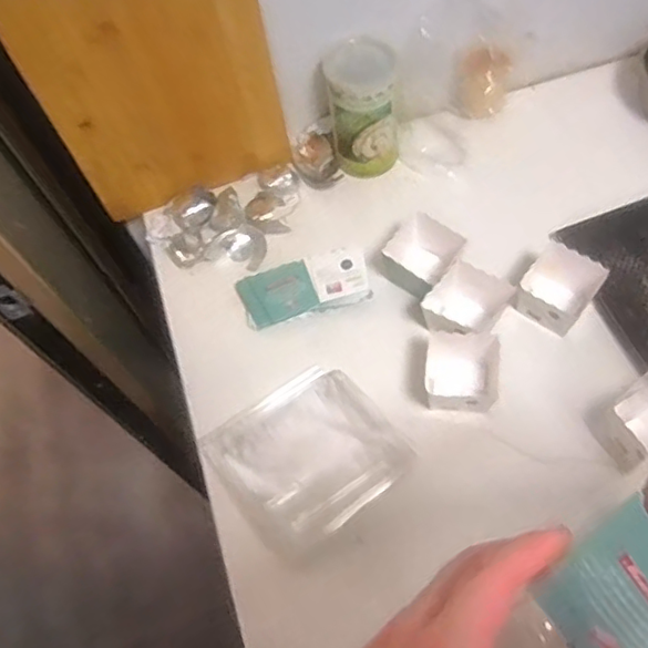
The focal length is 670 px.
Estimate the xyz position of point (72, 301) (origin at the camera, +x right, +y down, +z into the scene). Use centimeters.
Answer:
(-39.2, -3.4, 108.3)

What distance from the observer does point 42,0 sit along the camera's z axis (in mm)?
783

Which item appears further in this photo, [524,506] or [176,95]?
[176,95]

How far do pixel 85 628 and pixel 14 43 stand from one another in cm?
139.9

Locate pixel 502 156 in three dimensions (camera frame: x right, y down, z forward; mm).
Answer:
(300, -280, 1105)

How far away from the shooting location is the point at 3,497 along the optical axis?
1850 mm

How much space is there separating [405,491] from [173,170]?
607 millimetres

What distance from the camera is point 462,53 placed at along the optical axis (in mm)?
990

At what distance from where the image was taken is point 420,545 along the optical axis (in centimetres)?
80.7

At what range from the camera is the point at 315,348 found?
949 millimetres

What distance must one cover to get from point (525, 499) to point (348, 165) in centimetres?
57.6

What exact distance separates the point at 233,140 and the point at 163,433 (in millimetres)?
540

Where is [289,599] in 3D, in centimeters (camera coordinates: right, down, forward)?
(-3.9, 32.6, 78.5)

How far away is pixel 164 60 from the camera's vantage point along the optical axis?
91.0 centimetres

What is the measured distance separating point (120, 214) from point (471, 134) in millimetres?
584

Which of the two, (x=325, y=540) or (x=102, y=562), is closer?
(x=325, y=540)

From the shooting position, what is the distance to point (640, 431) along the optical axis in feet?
2.747

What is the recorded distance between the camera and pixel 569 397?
0.880m

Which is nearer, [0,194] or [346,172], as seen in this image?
[0,194]

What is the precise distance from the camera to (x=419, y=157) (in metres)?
1.073

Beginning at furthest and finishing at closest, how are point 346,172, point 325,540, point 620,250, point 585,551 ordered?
point 346,172 > point 620,250 > point 325,540 > point 585,551

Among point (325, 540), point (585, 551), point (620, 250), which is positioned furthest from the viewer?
point (620, 250)

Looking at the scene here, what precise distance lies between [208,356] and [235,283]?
12.5 centimetres
